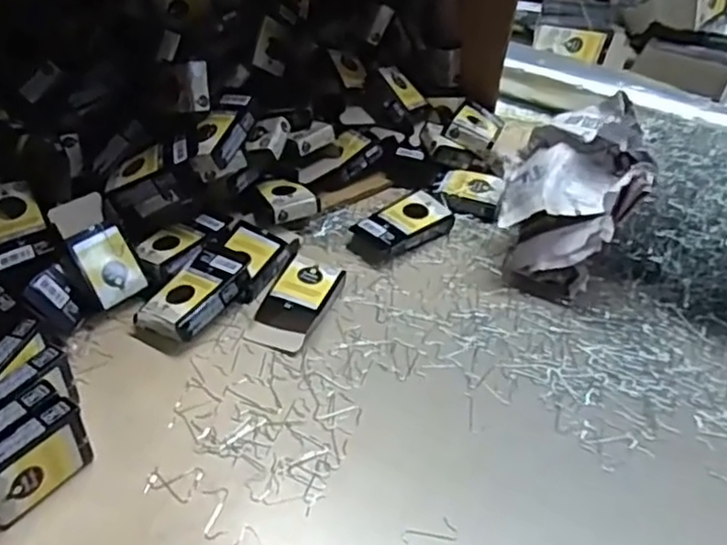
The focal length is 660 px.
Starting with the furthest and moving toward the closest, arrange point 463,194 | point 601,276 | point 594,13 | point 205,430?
1. point 594,13
2. point 463,194
3. point 601,276
4. point 205,430

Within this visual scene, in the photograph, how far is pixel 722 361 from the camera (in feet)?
1.89

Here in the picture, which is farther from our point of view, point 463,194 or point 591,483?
point 463,194

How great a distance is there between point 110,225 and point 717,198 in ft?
1.70

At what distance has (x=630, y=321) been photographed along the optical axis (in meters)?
0.61

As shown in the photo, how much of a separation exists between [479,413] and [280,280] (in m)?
0.20

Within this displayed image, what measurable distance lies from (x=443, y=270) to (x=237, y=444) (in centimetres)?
26.5

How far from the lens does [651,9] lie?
0.92 m

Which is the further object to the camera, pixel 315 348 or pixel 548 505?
pixel 315 348

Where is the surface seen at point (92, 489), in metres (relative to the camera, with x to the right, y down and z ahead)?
(-0.189, 0.150, 0.456)

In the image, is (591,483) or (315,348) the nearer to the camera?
(591,483)

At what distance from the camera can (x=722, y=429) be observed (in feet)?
1.73

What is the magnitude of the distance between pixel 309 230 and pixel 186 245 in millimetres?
132

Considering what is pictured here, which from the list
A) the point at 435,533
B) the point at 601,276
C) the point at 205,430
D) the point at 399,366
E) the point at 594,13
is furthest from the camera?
the point at 594,13

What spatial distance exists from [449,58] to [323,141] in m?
0.20

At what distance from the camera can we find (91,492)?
45.4 cm

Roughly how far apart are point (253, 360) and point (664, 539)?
310 millimetres

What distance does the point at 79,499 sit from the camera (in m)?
0.45

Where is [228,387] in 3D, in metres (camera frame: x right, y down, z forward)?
(-0.108, 0.091, 0.529)

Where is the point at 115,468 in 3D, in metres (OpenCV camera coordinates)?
(-0.177, 0.139, 0.468)

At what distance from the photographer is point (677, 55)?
0.90 meters

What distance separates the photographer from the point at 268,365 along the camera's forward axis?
55.0 centimetres

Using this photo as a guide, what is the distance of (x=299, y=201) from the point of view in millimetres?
659
